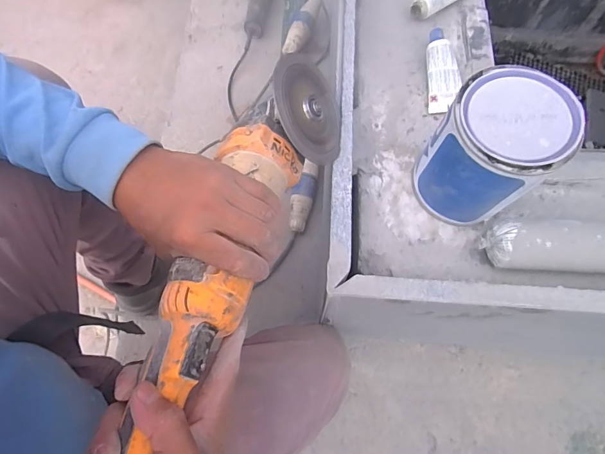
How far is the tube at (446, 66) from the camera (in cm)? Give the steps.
Opposite edges: (439, 27), (441, 113)
True span ≈ 10.4 cm
Span in the image = √((441 − 439)² + (113 − 27)²) = 86 px
Focal length ≈ 380 px
Distance = focal length × true span ÷ span in the image = 380 × 10.4 ÷ 86 = 46.0 cm
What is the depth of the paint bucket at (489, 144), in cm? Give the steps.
Opposite edges: (419, 202), (570, 89)
True span ≈ 17.7 cm
Span in the image = √((570 − 419)² + (202 − 89)²) = 189 px
Distance = focal length × true span ÷ span in the image = 380 × 17.7 ÷ 189 = 35.6 cm
